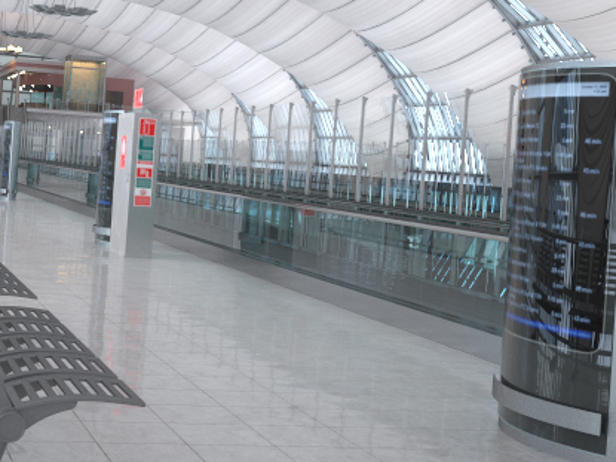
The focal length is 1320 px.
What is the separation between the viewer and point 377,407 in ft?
24.2

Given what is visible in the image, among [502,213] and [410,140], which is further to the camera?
[410,140]

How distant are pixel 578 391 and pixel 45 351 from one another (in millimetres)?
2545

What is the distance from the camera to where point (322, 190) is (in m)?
17.9

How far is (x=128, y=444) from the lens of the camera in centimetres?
588

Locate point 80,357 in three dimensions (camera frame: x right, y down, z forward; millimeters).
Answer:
(-914, 509, 5280)

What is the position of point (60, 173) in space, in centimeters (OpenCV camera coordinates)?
(-584, -135, 3065)

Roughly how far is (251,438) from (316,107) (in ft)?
40.4

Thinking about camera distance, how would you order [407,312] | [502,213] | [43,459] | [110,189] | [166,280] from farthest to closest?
1. [110,189]
2. [166,280]
3. [502,213]
4. [407,312]
5. [43,459]

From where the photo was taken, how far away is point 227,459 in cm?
578

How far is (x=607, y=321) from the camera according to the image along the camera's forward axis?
6263 mm

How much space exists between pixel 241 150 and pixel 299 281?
27.4 ft

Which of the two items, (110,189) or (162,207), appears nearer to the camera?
(110,189)

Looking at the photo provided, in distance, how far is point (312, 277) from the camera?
13289 millimetres

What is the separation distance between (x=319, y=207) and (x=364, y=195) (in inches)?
124

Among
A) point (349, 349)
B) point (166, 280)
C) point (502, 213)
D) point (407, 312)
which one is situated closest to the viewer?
point (349, 349)

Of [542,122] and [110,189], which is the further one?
[110,189]

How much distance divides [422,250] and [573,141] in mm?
4682

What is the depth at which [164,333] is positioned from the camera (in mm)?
9641

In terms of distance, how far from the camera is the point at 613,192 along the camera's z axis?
20.5 feet

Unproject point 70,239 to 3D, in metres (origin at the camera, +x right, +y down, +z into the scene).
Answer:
(-3.41, 0.14, 18.75)

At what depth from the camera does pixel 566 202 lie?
645 centimetres

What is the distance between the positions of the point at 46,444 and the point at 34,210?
21586 mm
